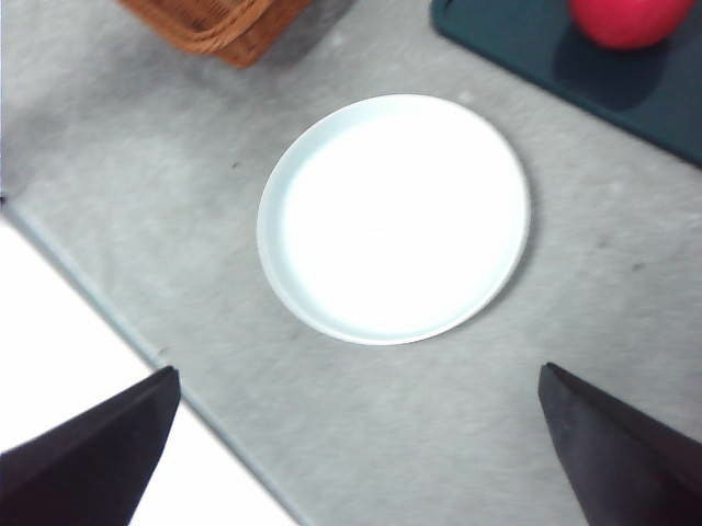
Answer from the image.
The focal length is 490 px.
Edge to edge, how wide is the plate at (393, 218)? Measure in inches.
7.5 inches
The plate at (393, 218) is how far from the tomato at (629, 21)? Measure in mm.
195 millimeters
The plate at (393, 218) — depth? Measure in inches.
13.9 inches
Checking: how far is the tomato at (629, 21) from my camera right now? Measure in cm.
31.5 centimeters
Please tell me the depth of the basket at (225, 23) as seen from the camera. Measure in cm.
37.3 centimeters
